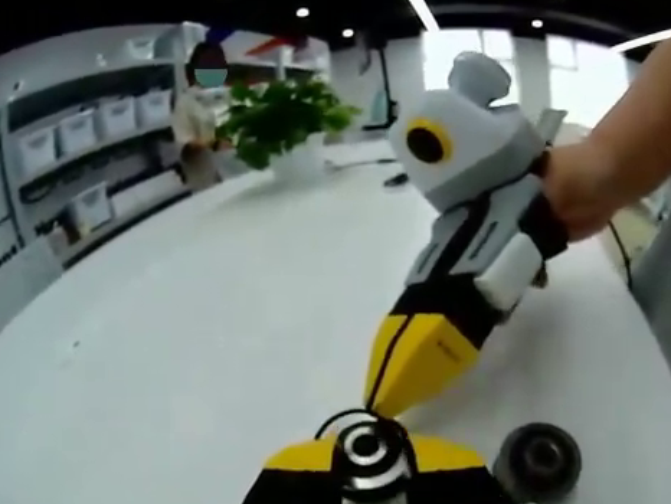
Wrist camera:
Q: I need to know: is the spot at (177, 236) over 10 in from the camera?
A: yes
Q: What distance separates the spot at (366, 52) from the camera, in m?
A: about 1.831 m
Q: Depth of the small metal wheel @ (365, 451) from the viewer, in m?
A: about 0.111 m
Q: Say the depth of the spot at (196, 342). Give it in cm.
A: about 24.3 cm
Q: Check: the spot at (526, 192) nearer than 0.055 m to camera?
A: no
